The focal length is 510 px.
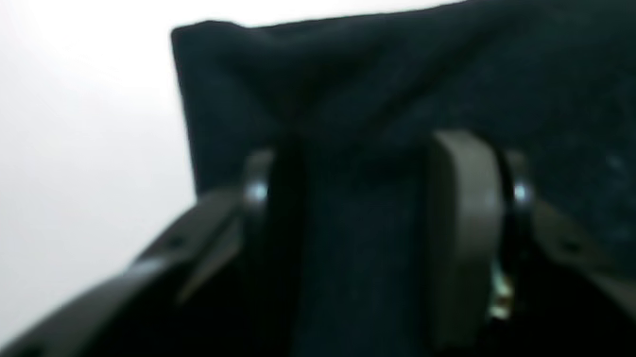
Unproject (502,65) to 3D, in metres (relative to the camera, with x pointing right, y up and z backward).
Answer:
(0.047, 0.029, -0.129)

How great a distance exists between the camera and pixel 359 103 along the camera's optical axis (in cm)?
12.2

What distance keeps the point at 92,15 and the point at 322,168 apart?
6.6 cm

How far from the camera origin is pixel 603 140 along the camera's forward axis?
0.127 meters

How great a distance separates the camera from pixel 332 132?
121 millimetres

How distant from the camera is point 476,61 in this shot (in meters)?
0.128

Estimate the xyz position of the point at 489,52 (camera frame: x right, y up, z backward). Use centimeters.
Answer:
(4.4, 3.2, -12.8)

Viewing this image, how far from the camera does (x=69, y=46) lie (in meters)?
0.126

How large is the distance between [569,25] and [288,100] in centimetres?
7.8

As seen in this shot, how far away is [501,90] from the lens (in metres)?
0.128

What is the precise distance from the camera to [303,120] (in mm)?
121

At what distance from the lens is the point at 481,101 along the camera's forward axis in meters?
0.127

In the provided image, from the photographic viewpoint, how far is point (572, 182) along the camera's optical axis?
0.125 meters

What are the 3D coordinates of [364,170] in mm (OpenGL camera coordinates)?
(11, 2, -120)
